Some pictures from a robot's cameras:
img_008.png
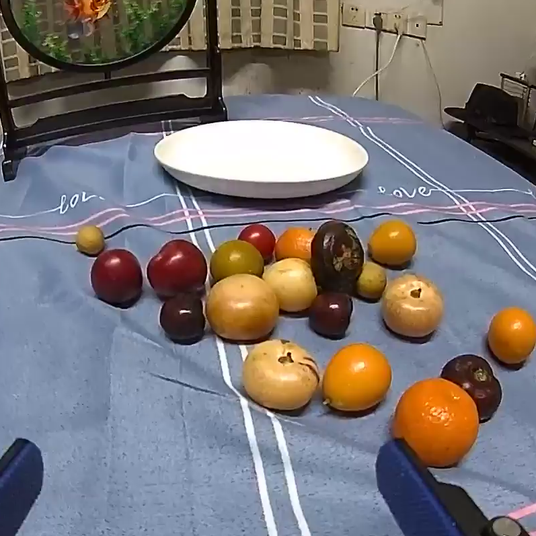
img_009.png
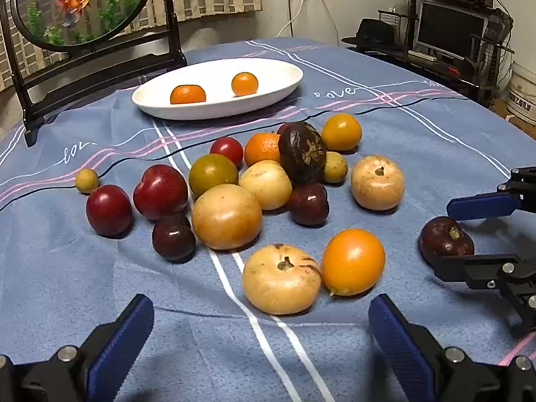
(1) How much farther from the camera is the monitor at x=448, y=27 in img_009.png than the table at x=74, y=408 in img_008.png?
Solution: 760 mm
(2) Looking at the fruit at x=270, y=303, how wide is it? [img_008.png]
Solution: 46 mm
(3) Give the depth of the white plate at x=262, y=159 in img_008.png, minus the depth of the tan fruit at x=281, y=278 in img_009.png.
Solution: 366 mm
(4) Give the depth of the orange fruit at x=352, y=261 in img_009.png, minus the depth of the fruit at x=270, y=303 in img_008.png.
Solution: -115 mm
